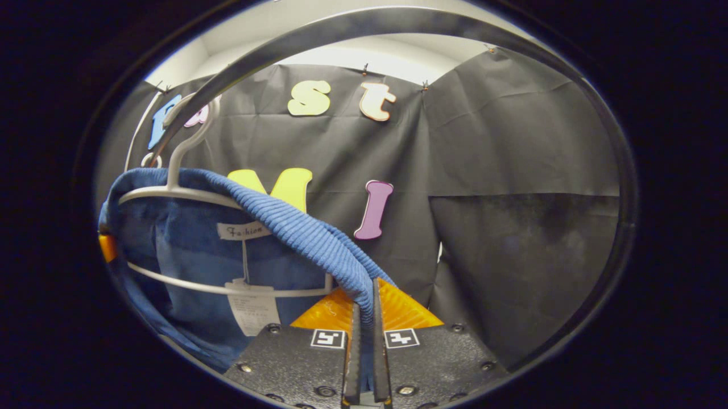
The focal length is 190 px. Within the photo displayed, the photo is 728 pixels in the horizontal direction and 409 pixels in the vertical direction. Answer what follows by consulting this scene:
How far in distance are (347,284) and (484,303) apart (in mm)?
702

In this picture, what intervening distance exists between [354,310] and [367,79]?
1077 millimetres

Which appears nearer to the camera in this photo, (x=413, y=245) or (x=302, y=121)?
(x=302, y=121)

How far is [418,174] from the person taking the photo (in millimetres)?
823

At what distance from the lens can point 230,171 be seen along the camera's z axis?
56.6cm

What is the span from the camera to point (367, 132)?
73.6cm

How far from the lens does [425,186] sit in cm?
82.2

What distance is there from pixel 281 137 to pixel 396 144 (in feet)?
1.665

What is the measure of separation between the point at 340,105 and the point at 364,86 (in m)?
0.195

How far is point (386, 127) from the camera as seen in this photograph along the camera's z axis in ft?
2.544

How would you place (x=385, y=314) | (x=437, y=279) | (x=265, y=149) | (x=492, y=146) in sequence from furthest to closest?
(x=437, y=279)
(x=265, y=149)
(x=492, y=146)
(x=385, y=314)

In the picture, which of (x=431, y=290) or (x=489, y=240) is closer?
(x=489, y=240)

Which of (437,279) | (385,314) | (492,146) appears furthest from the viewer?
(437,279)

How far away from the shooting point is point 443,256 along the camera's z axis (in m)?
0.804

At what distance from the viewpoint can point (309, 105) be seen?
64.1cm

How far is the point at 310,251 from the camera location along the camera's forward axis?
9.7 cm

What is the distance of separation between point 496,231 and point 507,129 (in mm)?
402

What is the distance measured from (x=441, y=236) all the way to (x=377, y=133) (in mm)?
619

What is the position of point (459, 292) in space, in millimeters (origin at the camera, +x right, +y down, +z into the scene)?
(416, 418, 642)

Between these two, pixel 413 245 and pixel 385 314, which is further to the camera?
pixel 413 245

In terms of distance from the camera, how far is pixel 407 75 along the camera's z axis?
83.1cm

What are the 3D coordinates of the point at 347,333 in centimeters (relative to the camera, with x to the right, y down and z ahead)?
(-0.8, 6.1, 6.1)

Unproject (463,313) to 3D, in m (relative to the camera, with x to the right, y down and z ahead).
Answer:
(0.423, 0.511, 0.578)
